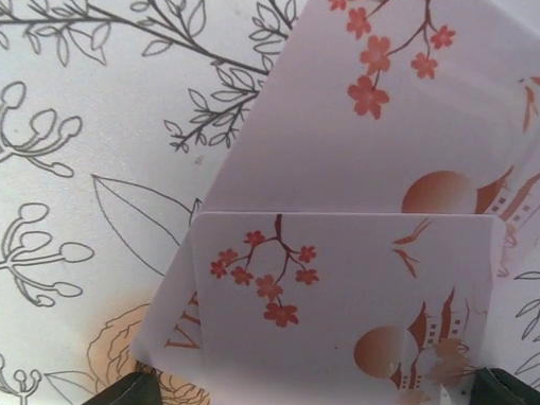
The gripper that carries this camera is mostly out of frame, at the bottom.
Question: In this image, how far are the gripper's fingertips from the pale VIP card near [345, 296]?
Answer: 25 millimetres

